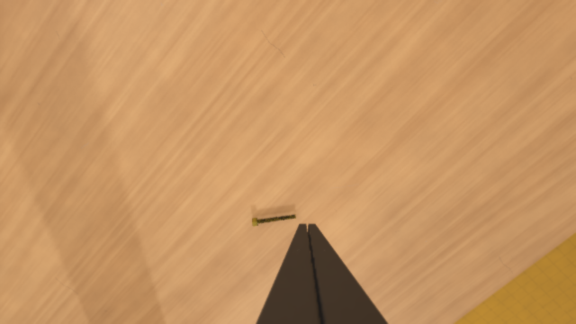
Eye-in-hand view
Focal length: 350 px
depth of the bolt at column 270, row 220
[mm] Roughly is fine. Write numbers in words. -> two hundred seventy-one millimetres
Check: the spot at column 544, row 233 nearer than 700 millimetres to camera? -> yes
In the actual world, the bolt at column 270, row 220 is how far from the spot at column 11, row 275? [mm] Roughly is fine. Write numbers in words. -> two hundred nineteen millimetres
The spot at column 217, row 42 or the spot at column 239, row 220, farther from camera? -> the spot at column 239, row 220
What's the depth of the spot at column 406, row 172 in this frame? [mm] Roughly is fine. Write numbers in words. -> two hundred sixty-four millimetres
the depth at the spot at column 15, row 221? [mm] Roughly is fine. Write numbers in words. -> two hundred seventy-three millimetres
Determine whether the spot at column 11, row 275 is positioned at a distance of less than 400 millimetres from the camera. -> yes
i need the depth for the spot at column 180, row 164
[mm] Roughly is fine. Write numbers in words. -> two hundred fifty-nine millimetres
